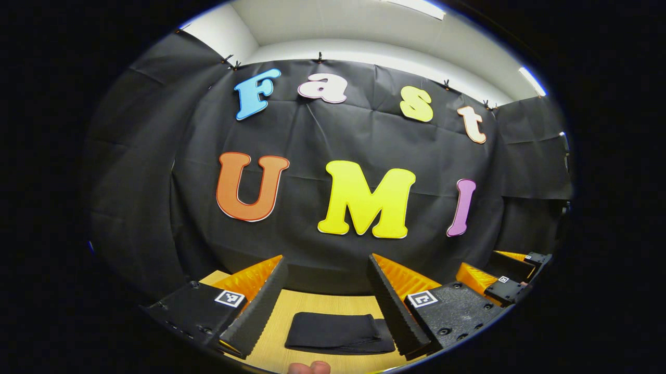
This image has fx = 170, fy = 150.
At what distance from the camera does the surface at x=247, y=208 appear? Use cm. Just the number.
54.9
Depth to the surface at x=355, y=92, please. Use cm. Just the number.
58.9
depth from camera for the surface at x=340, y=145
Use cm. Just the number.
58.0
Is it more than 40cm from the camera to the surface at x=203, y=125? Write 1 for yes and 0 for no.
1
Estimate how far from the lens the surface at x=419, y=175 is. Use cm. Just the number.
58.4
At what distance from the camera does the surface at x=419, y=225 appear? Use cm. Just the number.
57.6
